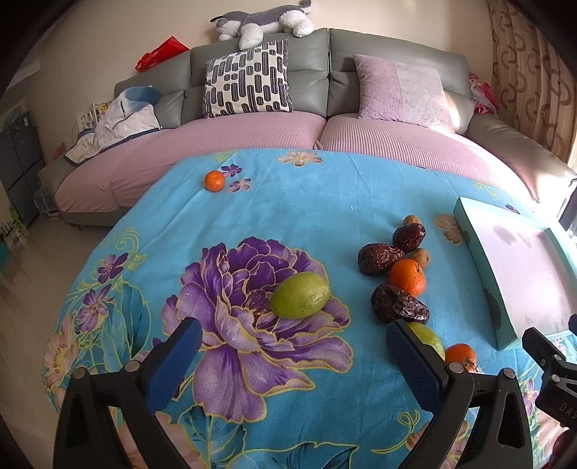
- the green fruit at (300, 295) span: 5.4 centimeters.
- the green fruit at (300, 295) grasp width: 3.7 centimeters.
